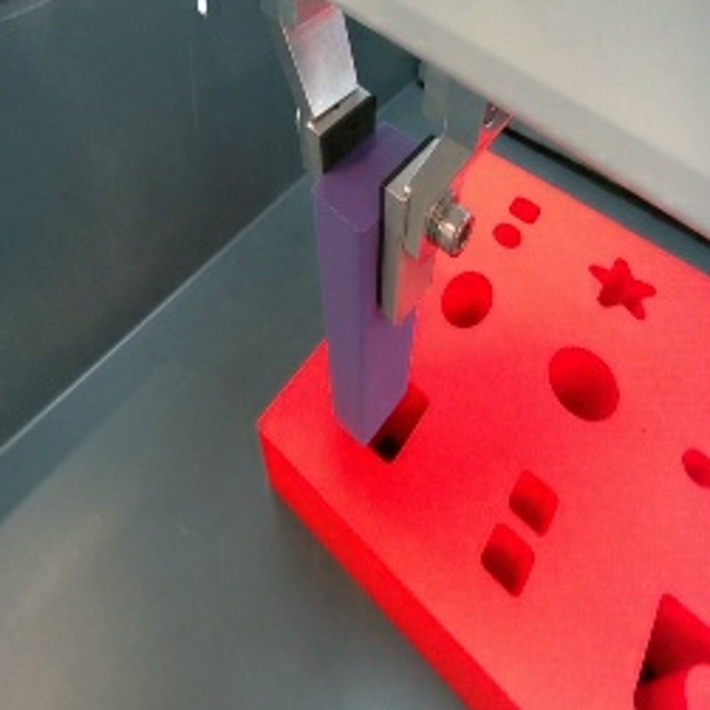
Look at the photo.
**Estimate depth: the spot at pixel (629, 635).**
17.3cm

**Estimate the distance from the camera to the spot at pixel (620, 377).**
23.0cm

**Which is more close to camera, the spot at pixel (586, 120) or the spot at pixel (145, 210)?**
the spot at pixel (586, 120)

